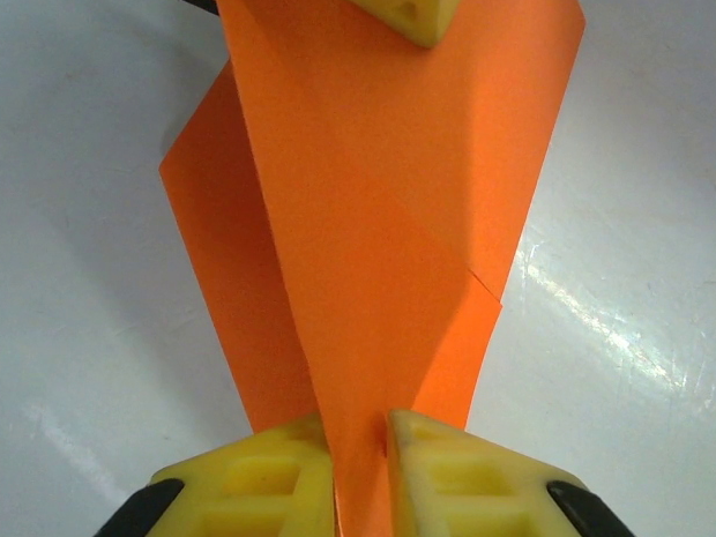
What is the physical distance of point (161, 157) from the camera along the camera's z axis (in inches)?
4.93

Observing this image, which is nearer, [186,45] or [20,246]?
[20,246]

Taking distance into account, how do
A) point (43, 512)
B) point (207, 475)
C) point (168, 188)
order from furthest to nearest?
1. point (168, 188)
2. point (43, 512)
3. point (207, 475)

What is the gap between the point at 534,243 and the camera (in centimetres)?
12.4

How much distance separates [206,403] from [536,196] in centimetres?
10.4

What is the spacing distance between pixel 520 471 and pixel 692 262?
97mm

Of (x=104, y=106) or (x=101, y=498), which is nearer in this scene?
(x=101, y=498)

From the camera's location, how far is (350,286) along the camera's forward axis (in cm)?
9.1

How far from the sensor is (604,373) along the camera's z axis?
4.52 inches

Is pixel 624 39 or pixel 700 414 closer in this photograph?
pixel 700 414

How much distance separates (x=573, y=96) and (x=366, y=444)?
122mm

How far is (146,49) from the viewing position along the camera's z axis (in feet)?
0.445

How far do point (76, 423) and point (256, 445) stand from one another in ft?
0.186

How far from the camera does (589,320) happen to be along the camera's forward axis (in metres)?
0.119

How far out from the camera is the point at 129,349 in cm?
11.0

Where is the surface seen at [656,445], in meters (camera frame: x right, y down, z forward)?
(0.074, 0.044, 0.110)

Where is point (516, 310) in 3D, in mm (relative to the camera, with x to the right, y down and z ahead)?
(42, 11, 118)

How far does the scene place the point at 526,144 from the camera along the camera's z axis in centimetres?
12.7

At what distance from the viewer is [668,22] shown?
151 millimetres

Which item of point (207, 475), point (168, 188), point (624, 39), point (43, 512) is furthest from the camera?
point (624, 39)

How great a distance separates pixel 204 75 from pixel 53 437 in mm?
104

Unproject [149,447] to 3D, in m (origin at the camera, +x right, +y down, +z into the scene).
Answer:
(-0.048, 0.041, 0.103)

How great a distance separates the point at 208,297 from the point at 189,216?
2.2cm
